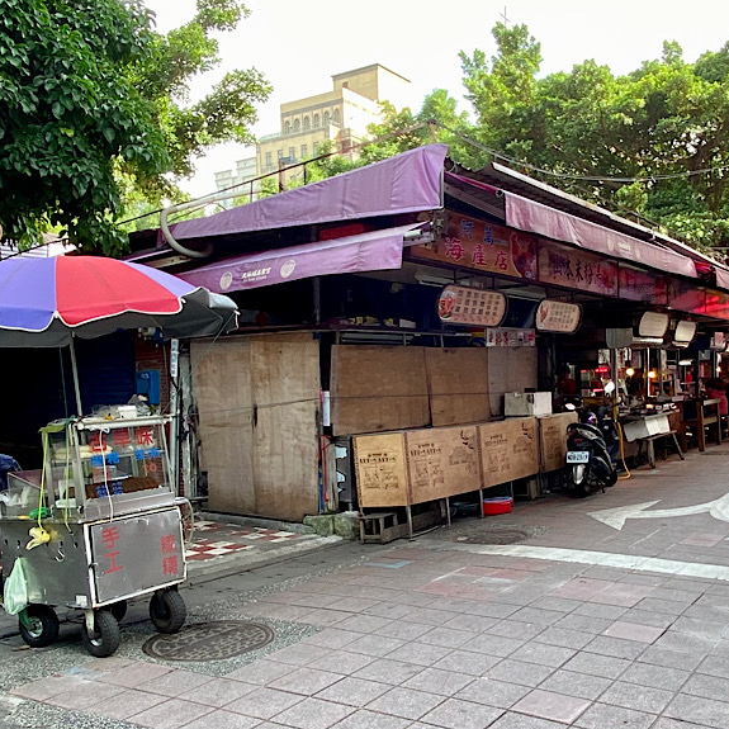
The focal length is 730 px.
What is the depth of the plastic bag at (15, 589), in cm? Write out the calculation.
Edge pixels: (15, 559), (15, 615)
Actual size ≈ 39.3 cm
Size in the image = 615 − 559 = 56 px
Distance = focal length × actual size / size in the image = 730 × 39.3 / 56 = 512.3 cm
